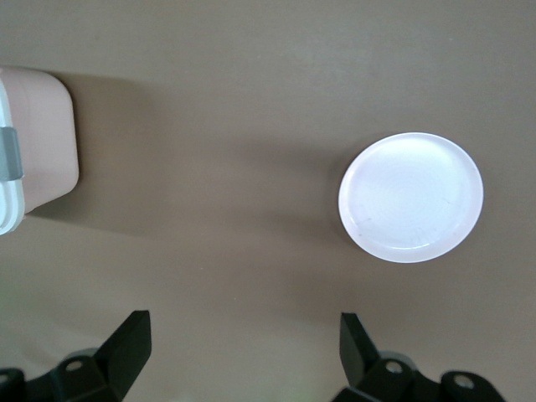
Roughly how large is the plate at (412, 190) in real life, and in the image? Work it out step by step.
Real size ≈ 18.5 cm
Edges: (338, 197), (482, 197)
Size in the image = 482 − 338 = 144 px
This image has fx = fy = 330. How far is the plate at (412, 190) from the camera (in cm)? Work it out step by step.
Distance = focal length × real size / size in the image = 330 × 18.5 / 144 = 42.4 cm
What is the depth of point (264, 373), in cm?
60.1
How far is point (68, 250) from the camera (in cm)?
61.2
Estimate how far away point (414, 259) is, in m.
0.46
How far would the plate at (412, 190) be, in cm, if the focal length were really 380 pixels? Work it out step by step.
Distance = focal length × real size / size in the image = 380 × 18.5 / 144 = 48.8 cm
